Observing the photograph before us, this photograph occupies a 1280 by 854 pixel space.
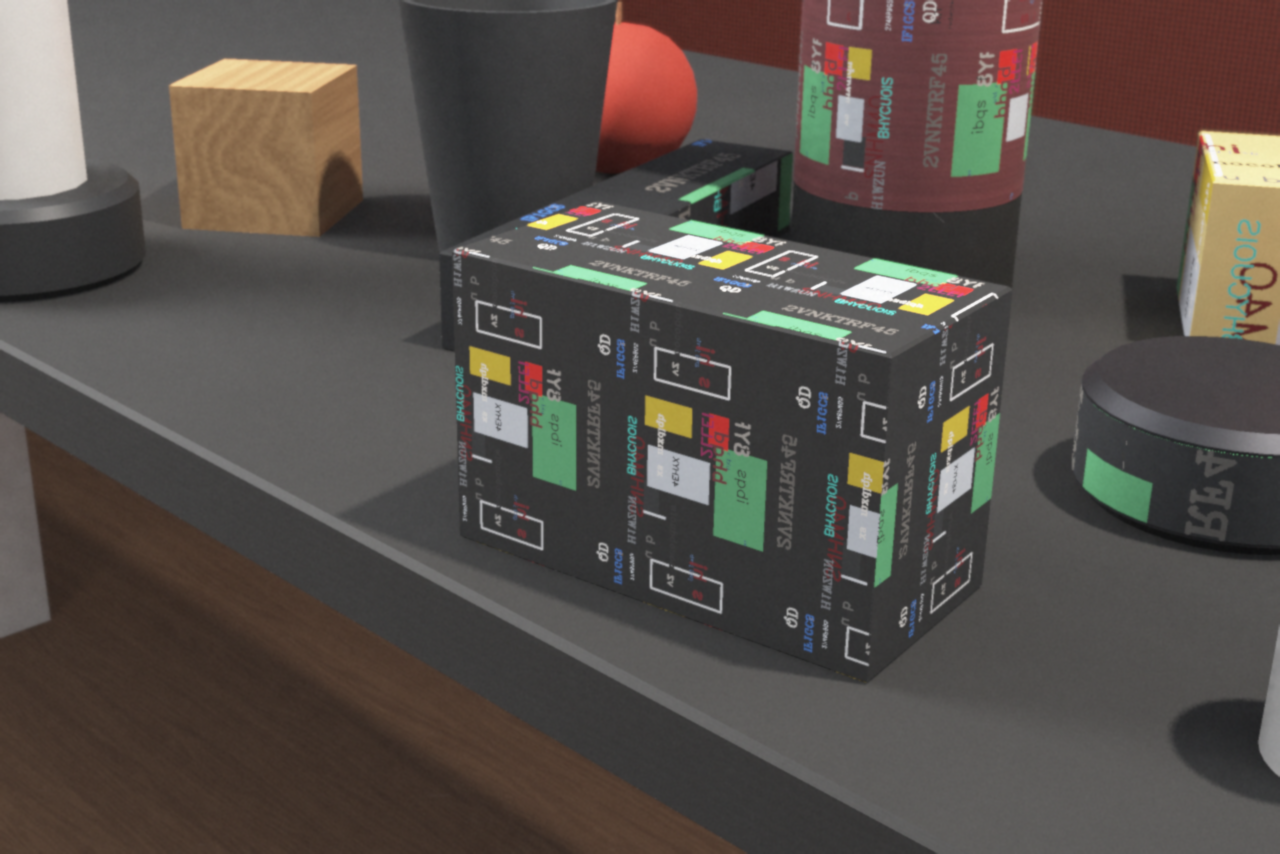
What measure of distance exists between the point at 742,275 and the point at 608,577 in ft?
0.274

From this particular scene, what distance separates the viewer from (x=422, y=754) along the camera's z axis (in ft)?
6.370

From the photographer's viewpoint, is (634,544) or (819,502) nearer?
(819,502)

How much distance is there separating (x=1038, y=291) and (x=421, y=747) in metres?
1.418

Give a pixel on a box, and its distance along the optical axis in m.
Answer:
(731, 425), 0.390 m

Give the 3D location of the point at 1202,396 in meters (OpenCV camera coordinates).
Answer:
(0.154, -0.008, 0.465)

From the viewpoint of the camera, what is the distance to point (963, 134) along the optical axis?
61.0cm

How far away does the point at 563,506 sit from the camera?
430 mm

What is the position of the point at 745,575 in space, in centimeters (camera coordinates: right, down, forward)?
(2.5, 3.5, 40.1)

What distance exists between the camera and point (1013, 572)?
0.443 metres

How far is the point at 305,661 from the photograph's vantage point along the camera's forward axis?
2.129m

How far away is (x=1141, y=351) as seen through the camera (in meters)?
0.498

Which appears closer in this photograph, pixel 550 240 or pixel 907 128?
pixel 550 240

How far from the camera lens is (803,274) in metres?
0.410

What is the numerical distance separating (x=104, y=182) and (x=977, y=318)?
0.399 metres

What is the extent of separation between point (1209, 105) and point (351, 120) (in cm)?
272.8

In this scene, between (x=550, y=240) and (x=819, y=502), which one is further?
(x=550, y=240)

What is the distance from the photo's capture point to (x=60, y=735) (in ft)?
6.451
